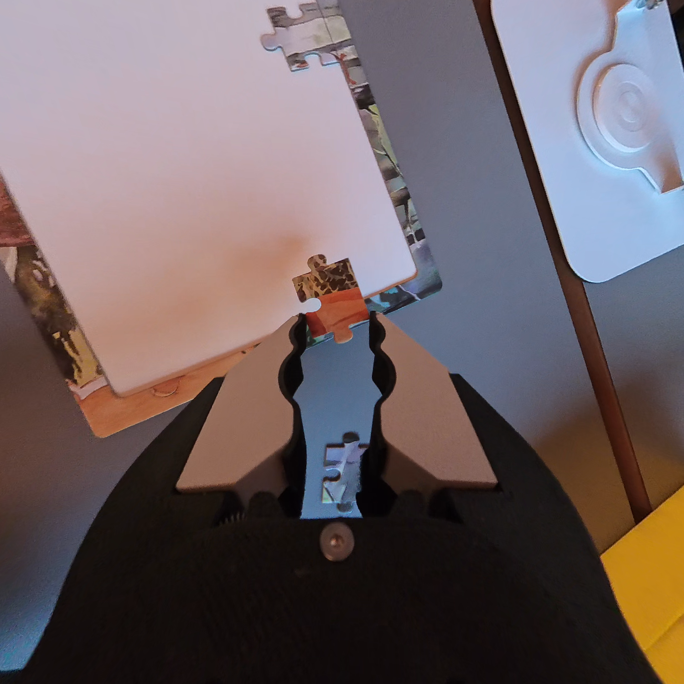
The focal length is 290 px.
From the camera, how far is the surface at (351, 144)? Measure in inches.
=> Somewhere near 6.9 inches.
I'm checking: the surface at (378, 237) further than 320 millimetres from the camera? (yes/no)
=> No
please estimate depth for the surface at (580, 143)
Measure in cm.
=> About 21.3 centimetres.
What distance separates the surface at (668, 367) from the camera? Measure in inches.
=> 9.5 inches, roughly.
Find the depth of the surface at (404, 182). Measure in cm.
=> The depth is 18.5 centimetres.
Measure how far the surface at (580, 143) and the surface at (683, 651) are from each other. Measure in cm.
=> roughly 32.4 centimetres
